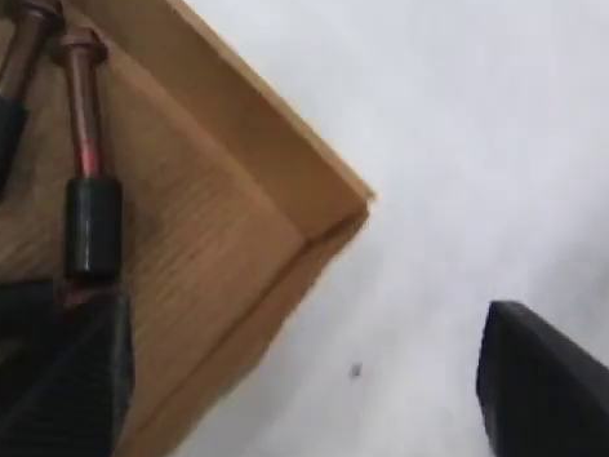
Prompt: Does the spot at pixel (407, 171) fall at a range of less than 50 centimetres from the camera? True or false?
Response: True

Prompt: What's the spatial distance between the spot at pixel (109, 132) and the spot at pixel (189, 187)? (in centimeters)
Response: ~3.5 centimetres

Prompt: Is the spot at pixel (109, 132) less than 10 centimetres out from the lens? True or false?
Response: False

Prompt: what is distance of the spot at pixel (189, 187) to the camera
(in centimeters)
Response: ~23.9 centimetres

Prompt: What's the distance from my viewpoint to the spot at pixel (143, 194)? (in centimeters)
Response: ~23.1 centimetres

Prompt: Depth to the spot at pixel (201, 273), please. (in centimeters)
Response: ~23.2 centimetres

